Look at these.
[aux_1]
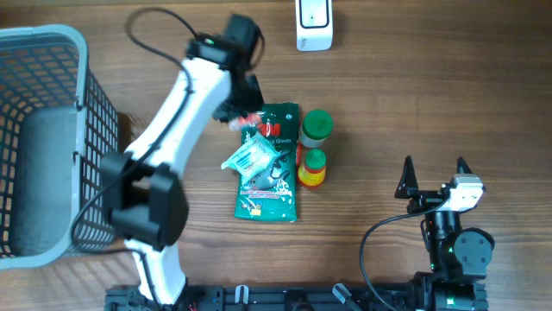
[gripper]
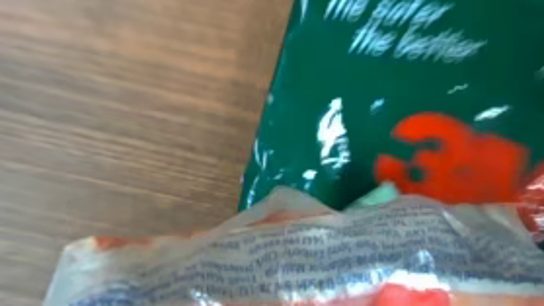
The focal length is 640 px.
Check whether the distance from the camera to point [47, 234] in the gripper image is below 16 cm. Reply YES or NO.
NO
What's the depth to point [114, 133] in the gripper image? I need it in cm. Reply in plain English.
The camera is separated from point [114, 133] in the gripper image by 20.9 cm.
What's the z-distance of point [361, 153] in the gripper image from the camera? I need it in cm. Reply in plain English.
From the lens, point [361, 153] in the gripper image is about 19.2 cm away.
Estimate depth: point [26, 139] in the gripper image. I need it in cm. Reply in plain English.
The camera sees point [26, 139] in the gripper image at a depth of 21.0 cm.
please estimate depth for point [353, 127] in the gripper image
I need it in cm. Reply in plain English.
Point [353, 127] in the gripper image is at a depth of 19.0 cm.
